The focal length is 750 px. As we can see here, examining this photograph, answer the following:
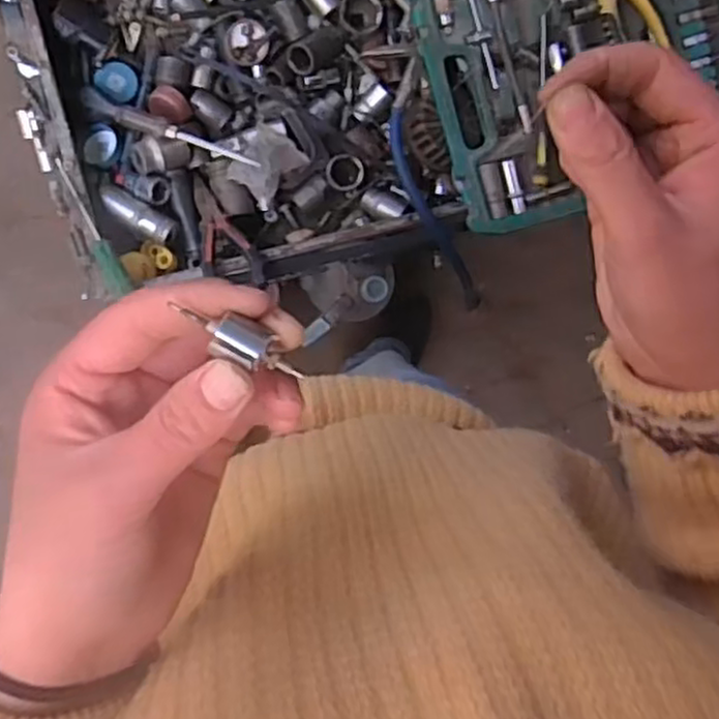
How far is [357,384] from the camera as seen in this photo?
49.7 cm

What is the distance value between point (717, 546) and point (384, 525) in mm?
142

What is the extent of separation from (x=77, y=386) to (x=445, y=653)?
148 mm

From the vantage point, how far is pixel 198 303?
225 mm

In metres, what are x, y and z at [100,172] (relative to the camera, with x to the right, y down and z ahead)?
(-0.244, -0.180, 0.692)

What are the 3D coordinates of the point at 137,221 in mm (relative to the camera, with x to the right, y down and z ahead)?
(-203, -129, 674)

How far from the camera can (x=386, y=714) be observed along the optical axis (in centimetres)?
23.6

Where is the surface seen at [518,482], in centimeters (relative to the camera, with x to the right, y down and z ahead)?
(7.5, 5.6, 35.7)

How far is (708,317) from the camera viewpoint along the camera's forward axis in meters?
0.264

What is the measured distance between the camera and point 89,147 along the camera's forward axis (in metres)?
0.690

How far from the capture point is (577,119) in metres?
0.250

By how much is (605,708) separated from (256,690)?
0.346 feet

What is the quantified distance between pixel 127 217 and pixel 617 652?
56.5cm

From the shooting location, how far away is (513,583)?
0.893 feet

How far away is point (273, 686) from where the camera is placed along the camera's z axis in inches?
9.69

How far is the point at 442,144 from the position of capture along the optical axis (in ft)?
2.203
